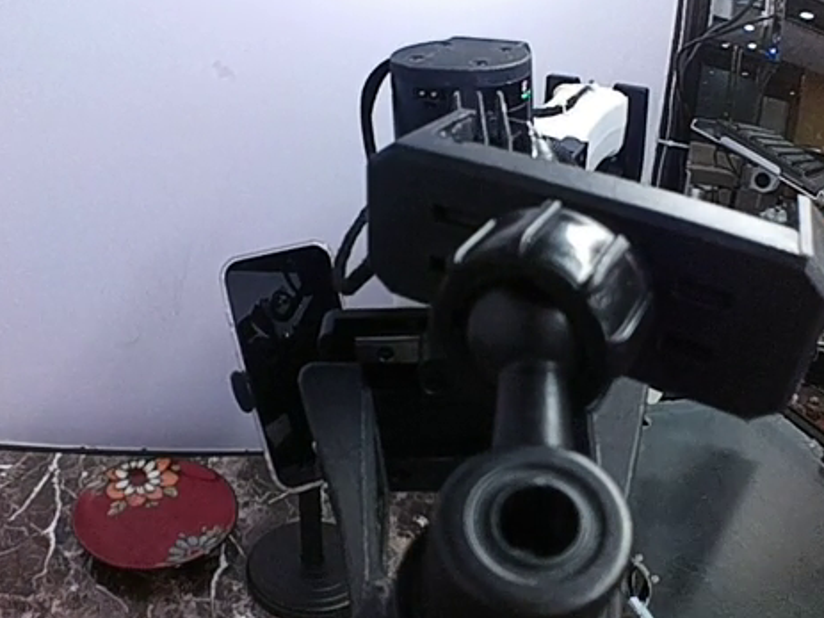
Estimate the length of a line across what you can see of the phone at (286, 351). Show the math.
True size ≈ 14.8 cm
Edge pixels: (278, 252), (299, 488)
Apparent size = √((299 − 278)² + (488 − 252)²) = 237 px
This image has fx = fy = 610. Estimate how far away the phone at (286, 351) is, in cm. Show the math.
Depth = focal length × true size / apparent size = 610 × 14.8 / 237 = 38.1 cm
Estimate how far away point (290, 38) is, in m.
0.552
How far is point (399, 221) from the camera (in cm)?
9.7
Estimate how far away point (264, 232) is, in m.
0.607
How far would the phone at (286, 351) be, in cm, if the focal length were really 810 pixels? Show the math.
Depth = focal length × true size / apparent size = 810 × 14.8 / 237 = 50.6 cm
